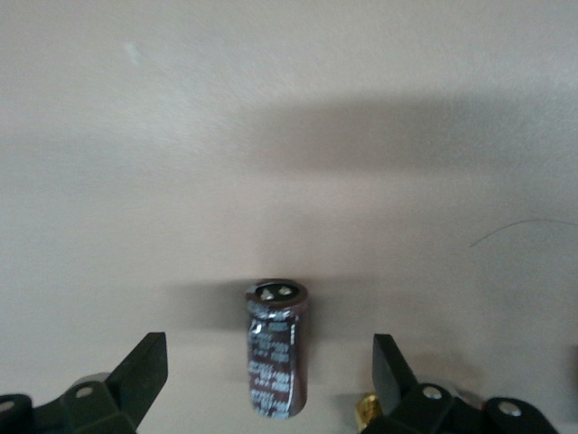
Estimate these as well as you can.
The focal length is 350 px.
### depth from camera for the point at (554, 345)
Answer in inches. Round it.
Around 7 inches.

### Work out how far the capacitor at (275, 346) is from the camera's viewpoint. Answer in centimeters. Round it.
I'd estimate 16 centimeters.

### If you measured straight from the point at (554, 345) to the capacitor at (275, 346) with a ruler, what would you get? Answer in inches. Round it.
Estimated: 5 inches.

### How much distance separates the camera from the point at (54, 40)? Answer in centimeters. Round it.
Maybe 16 centimeters.

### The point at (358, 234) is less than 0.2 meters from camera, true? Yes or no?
Yes.

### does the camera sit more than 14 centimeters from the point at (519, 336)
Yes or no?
Yes.

